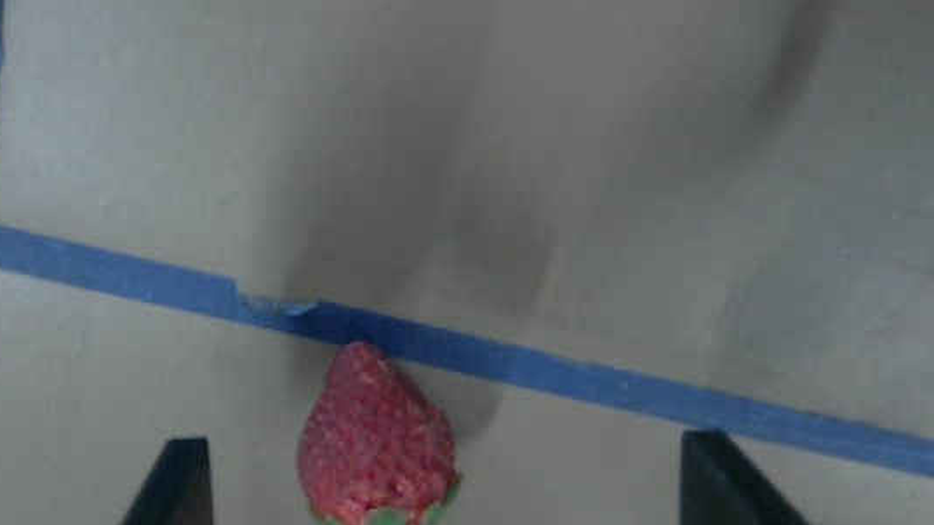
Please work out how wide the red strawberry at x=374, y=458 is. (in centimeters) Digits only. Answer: 3.0
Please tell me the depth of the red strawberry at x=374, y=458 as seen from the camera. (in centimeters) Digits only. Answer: 14.5
